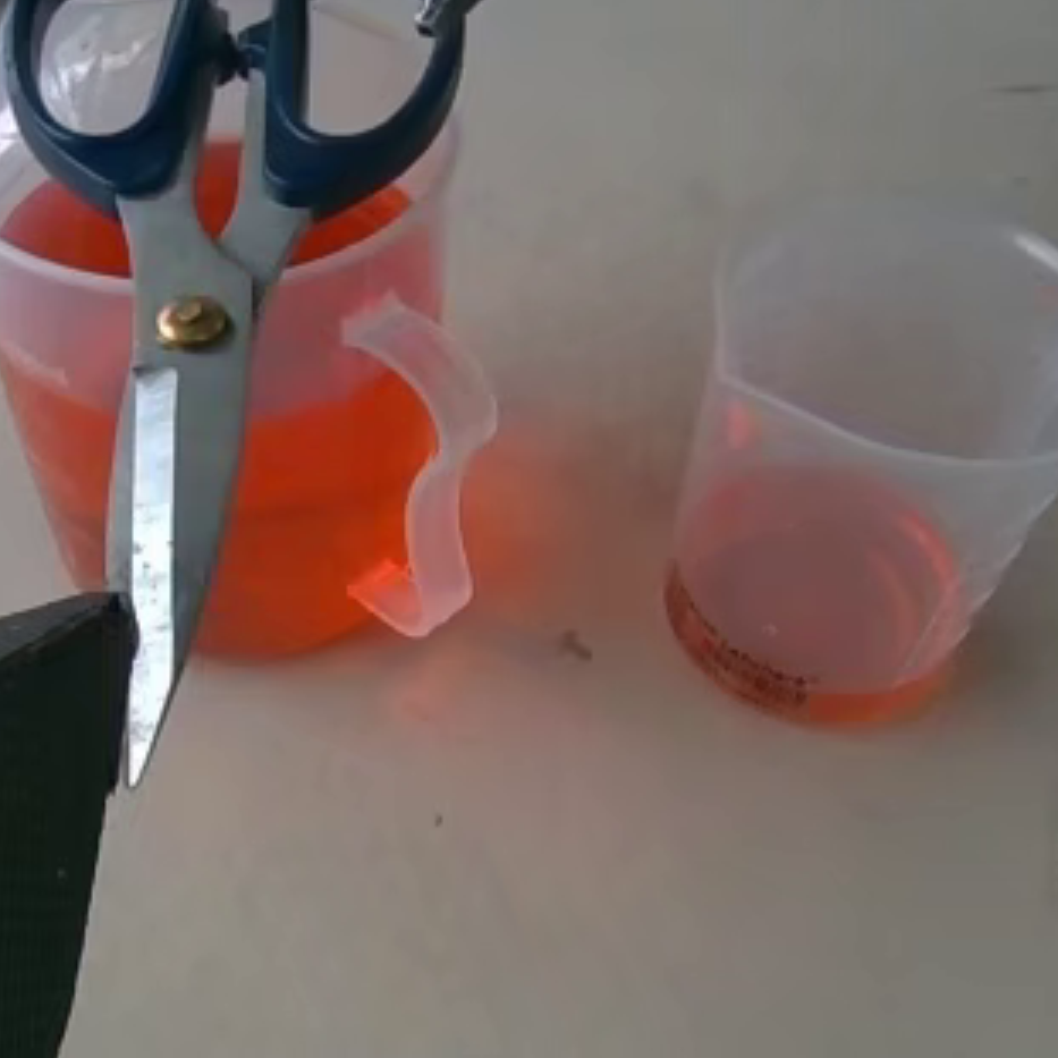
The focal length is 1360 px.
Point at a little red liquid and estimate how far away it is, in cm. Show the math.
Pixel: (773, 542)
Opposite edges: (679, 560), (953, 628)
Apparent size = √((953 - 679)² + (628 - 560)²) = 282 px
Actual size ≈ 5.1 cm
Distance = focal length × actual size / apparent size = 1360 × 5.1 / 282 = 24.6 cm
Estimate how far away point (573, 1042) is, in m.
0.220
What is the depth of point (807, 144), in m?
0.391
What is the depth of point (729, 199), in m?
0.372
